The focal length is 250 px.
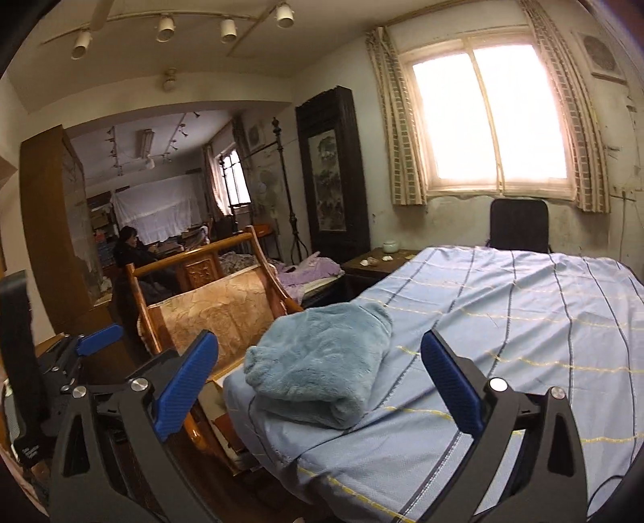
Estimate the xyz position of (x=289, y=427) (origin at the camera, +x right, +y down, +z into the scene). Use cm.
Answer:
(-4.0, 22.9, 28.7)

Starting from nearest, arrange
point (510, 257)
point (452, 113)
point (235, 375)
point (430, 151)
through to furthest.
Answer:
point (235, 375) < point (510, 257) < point (452, 113) < point (430, 151)

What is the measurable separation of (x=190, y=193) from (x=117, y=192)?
60.03 inches

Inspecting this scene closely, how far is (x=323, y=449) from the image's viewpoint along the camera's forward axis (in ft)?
0.807

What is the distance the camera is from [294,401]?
29.6 cm

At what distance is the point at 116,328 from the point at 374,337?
0.364m

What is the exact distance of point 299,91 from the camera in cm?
211.5

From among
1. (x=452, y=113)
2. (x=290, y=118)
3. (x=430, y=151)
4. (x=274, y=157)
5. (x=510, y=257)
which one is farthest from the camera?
(x=274, y=157)

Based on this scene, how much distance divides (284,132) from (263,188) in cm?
67.0

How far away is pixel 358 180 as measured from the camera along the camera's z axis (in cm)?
192.2

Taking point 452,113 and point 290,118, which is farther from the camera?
point 290,118

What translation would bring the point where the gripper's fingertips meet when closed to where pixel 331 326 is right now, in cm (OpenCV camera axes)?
(2.1, 6.8, 27.0)

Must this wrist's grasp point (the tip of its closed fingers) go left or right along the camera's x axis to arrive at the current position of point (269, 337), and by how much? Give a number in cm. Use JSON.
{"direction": "left", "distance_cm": 8.0}

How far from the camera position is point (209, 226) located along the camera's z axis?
161.18 inches

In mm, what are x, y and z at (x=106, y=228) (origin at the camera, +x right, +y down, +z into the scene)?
(-4007, -653, 3372)

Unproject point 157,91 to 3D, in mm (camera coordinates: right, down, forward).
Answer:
(-1316, -1408, 1338)

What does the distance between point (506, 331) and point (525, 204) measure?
1.275 m

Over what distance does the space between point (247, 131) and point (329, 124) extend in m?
1.653

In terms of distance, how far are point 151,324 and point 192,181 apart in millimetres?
4435

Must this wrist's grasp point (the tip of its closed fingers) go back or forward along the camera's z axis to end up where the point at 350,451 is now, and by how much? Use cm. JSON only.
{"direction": "forward", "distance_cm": 10.7}

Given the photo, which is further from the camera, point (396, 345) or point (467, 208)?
point (467, 208)

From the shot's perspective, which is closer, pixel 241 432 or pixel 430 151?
pixel 241 432

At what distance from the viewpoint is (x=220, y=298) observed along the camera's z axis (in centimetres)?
84.7

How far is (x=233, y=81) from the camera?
176.5 cm

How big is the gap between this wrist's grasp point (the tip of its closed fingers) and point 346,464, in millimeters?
219

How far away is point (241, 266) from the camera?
250.8 cm

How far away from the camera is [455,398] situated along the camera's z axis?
7.1cm
